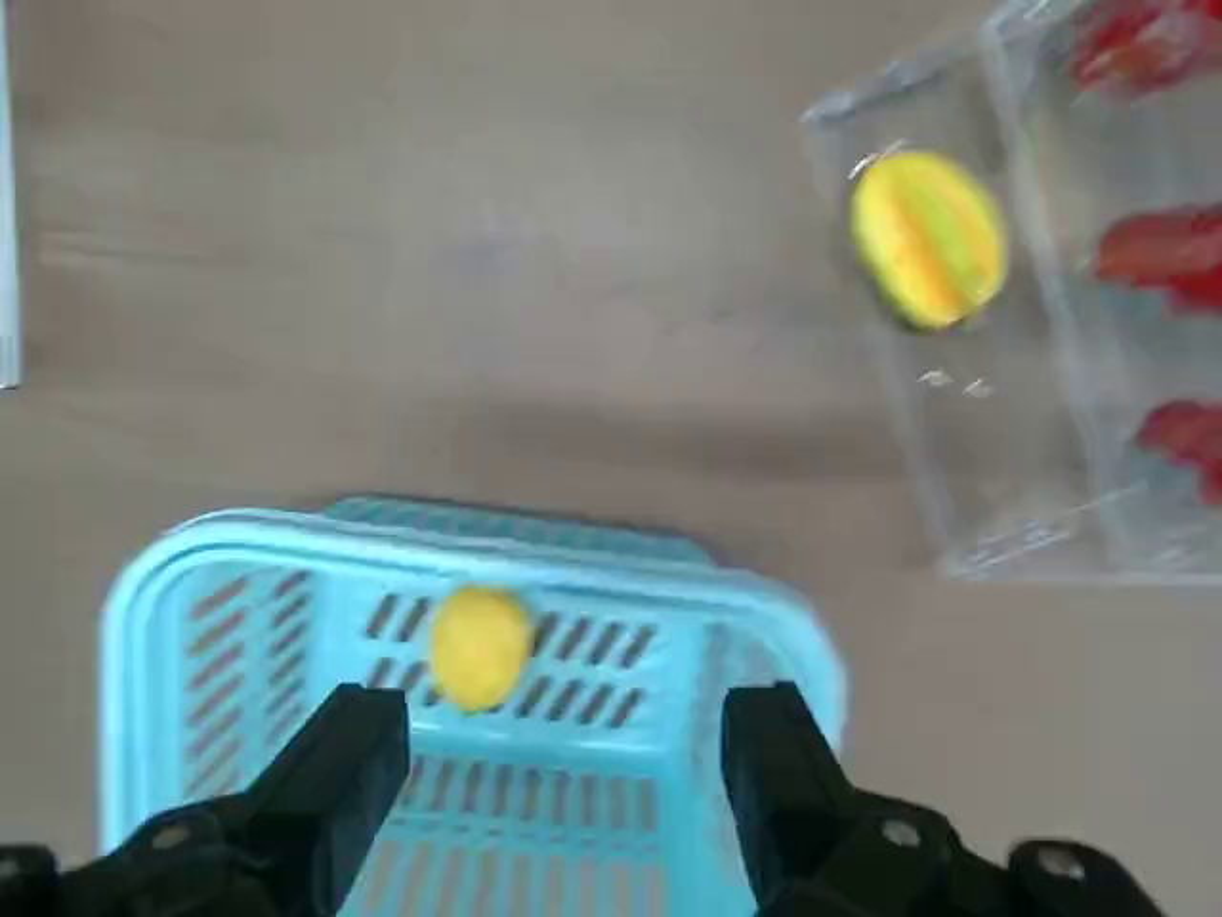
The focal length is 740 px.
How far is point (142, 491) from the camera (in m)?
0.483
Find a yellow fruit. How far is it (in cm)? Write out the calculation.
Pixel: (482, 629)
Opposite edges: (430, 642), (528, 657)
Span in pixels = sqrt((528 - 430)^2 + (657 - 642)^2) = 99 px
Physical span ≈ 6.1 cm
Depth = focal length * physical span / span in pixels = 740 * 6.1 / 99 = 45.6 cm
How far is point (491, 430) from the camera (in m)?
0.479
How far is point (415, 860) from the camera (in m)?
0.416
